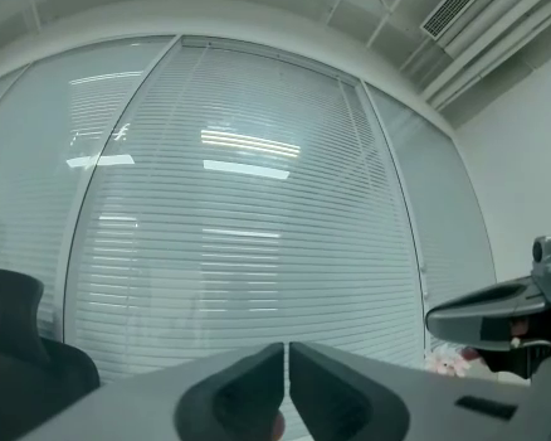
* **depth at pixel (362, 132):** 0.777 meters.
* **pixel (179, 359) distance from pixel (362, 132):** 1.013 meters.
* **est. distance pixel (277, 280) to pixel (388, 227):** 0.444 meters.
* **camera depth of pixel (263, 81):** 0.726 meters.
* **pixel (277, 280) behind pixel (179, 282) (depth):** 0.062 meters.
